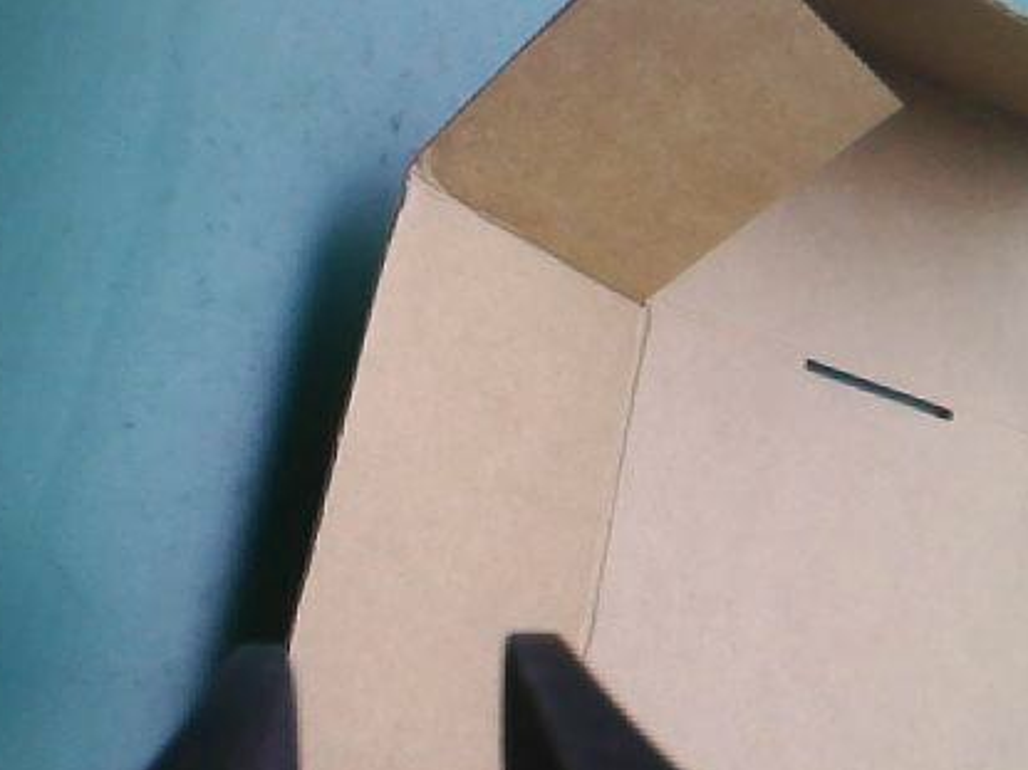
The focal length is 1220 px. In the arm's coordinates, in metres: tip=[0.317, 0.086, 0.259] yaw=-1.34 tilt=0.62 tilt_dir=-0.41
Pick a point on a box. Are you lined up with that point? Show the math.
Box: pixel (722, 402)
Going straight down, the gripper lands at: (123, 647)
Offset right in the image: about 0.154 m
Offset up in the image: about 0.054 m
Image right, in the arm's axes = (cos(yaw), sin(yaw)) = (cos(-1.34), sin(-1.34)) = (0.229, -0.973)
Image up, in the arm's axes = (-sin(yaw), cos(yaw)) = (0.973, 0.229)
Move = offset right * image right + offset up * image up = 0.154 * (0.229, -0.973) + 0.054 * (0.973, 0.229) = (0.088, -0.137) m
Goal = tip + move = (0.317, 0.086) + (0.088, -0.137) = (0.405, -0.051) m
Length of the move = sqrt(0.088^2 + (-0.137)^2) = 0.163 m
Lined up (within 0.02 m)? 0.163 >= 0.02, so no
